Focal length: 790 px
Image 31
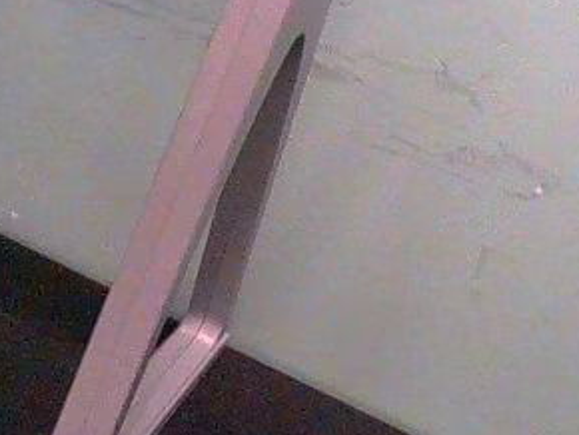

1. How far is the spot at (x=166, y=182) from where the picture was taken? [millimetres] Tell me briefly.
269 mm, roughly.
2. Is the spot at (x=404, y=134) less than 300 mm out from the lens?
Nope
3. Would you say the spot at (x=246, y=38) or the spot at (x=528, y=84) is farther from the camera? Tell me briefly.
The spot at (x=528, y=84), by depth.
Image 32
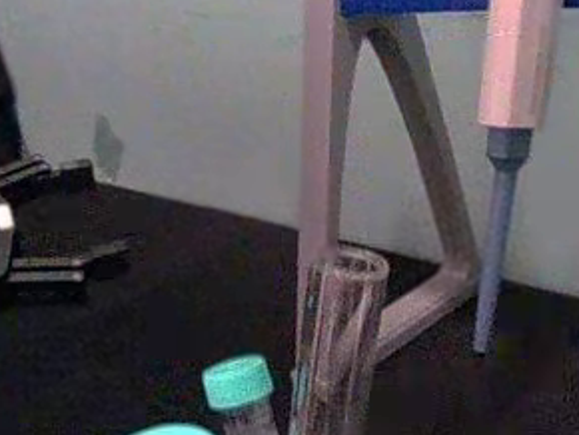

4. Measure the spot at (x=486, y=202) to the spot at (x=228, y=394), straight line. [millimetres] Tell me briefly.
Approximately 337 mm.
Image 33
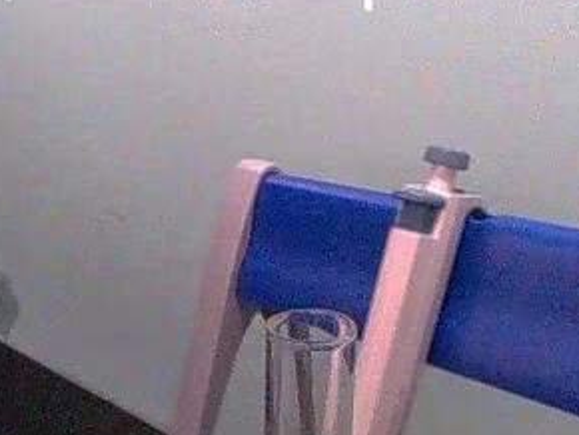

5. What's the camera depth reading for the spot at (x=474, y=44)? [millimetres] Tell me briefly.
Depth: 446 mm.
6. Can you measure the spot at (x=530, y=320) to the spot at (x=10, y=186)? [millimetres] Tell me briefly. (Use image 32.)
320 mm or so.
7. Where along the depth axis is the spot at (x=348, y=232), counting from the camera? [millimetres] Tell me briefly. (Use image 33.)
Depth: 374 mm.
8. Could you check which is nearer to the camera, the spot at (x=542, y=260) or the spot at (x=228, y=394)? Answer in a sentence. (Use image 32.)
I'd say the spot at (x=228, y=394).
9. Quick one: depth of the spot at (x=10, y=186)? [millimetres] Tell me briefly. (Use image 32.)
Approximately 436 mm.
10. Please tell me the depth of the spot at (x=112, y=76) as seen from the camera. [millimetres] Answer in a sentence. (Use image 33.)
The camera is 675 mm from the spot at (x=112, y=76).
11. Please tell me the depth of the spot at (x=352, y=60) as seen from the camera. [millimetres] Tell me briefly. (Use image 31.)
395 mm or so.
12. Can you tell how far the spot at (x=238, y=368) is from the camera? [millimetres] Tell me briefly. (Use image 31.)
Maybe 427 mm.
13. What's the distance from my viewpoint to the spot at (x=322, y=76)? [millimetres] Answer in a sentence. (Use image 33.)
The depth is 523 mm.
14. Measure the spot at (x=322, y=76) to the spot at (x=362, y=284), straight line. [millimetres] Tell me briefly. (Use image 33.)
Somewhere around 202 mm.
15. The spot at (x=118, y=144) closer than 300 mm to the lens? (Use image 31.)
Nope
